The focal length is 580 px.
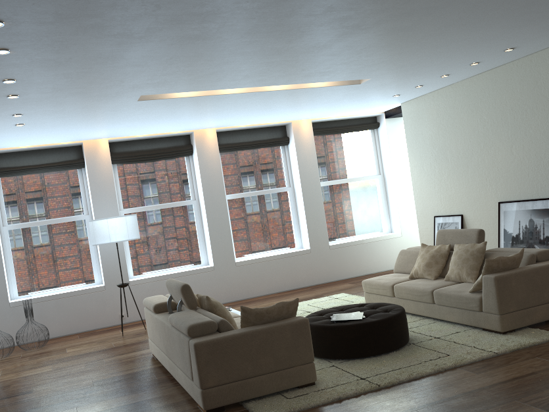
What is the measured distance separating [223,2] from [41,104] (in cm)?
310

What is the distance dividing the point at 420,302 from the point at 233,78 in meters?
3.32

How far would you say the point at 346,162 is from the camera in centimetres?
1143

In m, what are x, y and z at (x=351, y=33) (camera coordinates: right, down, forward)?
(0.70, -1.56, 5.36)

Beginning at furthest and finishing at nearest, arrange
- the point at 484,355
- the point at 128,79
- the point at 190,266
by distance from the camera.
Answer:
the point at 190,266, the point at 128,79, the point at 484,355

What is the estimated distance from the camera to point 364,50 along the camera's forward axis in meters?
6.06

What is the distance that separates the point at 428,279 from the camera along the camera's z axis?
7150mm

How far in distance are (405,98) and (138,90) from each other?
202 inches

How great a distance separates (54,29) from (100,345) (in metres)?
5.05

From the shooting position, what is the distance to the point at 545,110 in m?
7.55

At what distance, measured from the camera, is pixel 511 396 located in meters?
4.10

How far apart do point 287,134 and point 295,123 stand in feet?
1.02

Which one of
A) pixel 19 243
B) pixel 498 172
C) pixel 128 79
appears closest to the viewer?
pixel 128 79

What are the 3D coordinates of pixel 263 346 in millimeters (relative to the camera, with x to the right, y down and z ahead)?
(-91, 1140, 4707)

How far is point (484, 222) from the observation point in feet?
28.9

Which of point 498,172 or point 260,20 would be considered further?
point 498,172

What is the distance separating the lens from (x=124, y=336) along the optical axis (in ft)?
27.2

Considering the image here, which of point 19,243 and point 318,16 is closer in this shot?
point 318,16

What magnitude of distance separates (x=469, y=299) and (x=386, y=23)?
2.84 meters

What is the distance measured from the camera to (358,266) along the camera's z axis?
11.0 m

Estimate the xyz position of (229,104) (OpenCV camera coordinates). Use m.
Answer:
(-0.62, -1.37, 7.95)

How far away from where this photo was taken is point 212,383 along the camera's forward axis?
454cm

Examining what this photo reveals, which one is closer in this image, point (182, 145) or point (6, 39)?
point (6, 39)
